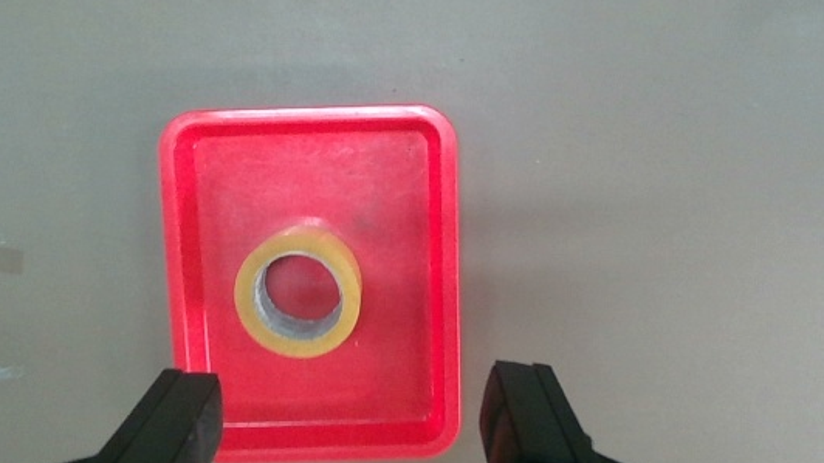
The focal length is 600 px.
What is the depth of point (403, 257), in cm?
57.2
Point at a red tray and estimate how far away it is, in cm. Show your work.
Location: (364, 174)
Opposite edges: (306, 108), (317, 459)
Apparent size = sqrt((317 - 306)**2 + (459 - 108)**2) = 351 px
Real size ~ 33.3 cm
Depth = focal length * real size / apparent size = 600 * 33.3 / 351 = 56.9 cm
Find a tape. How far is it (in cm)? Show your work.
Location: (278, 332)
Opposite edges: (297, 226), (297, 356)
Apparent size = 356 - 226 = 130 px
Real size ~ 11.5 cm
Depth = focal length * real size / apparent size = 600 * 11.5 / 130 = 53.1 cm
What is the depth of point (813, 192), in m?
0.568
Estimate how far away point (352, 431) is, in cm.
58.4
